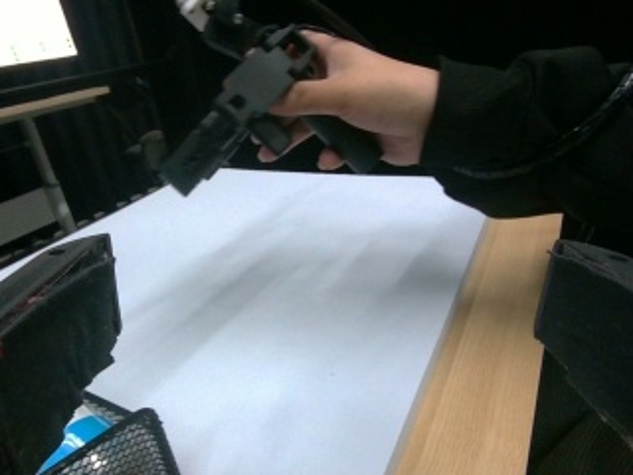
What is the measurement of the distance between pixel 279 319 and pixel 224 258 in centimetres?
13.5

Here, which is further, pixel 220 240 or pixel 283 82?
pixel 220 240

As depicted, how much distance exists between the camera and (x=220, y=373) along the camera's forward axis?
0.299 metres

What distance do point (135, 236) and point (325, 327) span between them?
0.324 m

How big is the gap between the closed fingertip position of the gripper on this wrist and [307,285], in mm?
282

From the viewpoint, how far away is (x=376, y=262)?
0.420m

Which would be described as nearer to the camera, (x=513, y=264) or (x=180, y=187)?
(x=180, y=187)

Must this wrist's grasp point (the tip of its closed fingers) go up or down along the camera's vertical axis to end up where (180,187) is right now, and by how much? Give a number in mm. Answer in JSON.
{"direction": "up", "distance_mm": 40}

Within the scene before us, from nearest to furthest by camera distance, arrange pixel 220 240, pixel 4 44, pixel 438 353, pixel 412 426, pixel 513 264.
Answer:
pixel 412 426 < pixel 438 353 < pixel 513 264 < pixel 220 240 < pixel 4 44

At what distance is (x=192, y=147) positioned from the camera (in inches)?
10.65

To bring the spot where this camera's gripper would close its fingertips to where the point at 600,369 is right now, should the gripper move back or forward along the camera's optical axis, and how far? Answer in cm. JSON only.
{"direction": "back", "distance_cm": 3.6}

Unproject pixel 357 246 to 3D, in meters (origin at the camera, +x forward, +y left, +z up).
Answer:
(0.452, -0.041, -0.009)

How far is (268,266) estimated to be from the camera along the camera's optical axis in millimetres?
433

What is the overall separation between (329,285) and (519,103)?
0.205m

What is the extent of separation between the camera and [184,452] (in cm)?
24.2

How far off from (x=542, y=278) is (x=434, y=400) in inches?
6.76

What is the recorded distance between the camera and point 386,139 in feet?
1.038

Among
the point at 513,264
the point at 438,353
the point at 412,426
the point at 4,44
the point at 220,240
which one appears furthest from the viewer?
the point at 4,44

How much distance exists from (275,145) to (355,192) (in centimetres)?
29.9

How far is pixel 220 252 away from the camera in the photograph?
0.471 meters

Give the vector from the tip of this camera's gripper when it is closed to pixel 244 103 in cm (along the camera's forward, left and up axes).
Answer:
(15.3, 4.8, 9.0)

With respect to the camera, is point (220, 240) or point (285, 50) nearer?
point (285, 50)

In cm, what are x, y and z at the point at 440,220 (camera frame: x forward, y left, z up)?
(48.7, -13.6, 1.9)

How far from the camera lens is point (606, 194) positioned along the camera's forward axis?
0.297 meters

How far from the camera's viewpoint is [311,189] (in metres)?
0.630

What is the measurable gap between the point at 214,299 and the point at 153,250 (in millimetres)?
151

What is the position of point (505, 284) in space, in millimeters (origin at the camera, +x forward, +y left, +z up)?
(374, -159, -39)
